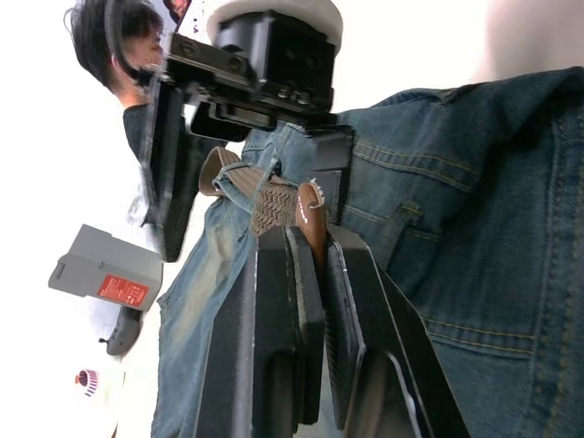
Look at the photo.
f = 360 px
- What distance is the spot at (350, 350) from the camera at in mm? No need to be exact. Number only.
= 60
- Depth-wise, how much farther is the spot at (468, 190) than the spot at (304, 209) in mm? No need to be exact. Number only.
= 83
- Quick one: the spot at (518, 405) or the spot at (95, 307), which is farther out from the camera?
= spot at (95, 307)
